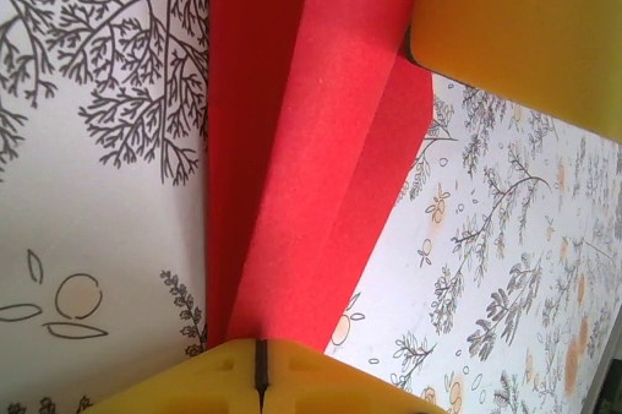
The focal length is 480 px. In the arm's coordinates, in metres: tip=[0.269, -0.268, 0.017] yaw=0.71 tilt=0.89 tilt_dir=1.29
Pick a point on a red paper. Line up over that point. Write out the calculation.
Red paper: pixel (325, 194)
Where the gripper would land: (239, 355)
Error right in the image ≈ 0.010 m
Error up in the image ≈ 0.033 m
Image right, in the arm's axes = (cos(yaw), sin(yaw)) = (cos(0.71), sin(0.71)) = (0.758, 0.652)
Image up, in the arm's axes = (-sin(yaw), cos(yaw)) = (-0.652, 0.758)
Move = error right × image right + error up × image up = 0.010 × (0.758, 0.652) + 0.033 × (-0.652, 0.758) = (-0.014, 0.032) m
New position = tip + move = (0.269, -0.268) + (-0.014, 0.032) = (0.255, -0.236) m
Length of the move = √((-0.014)² + 0.032²) = 0.035 m
Lined up already (within 0.02 m)? 0.035 ≥ 0.02, so no
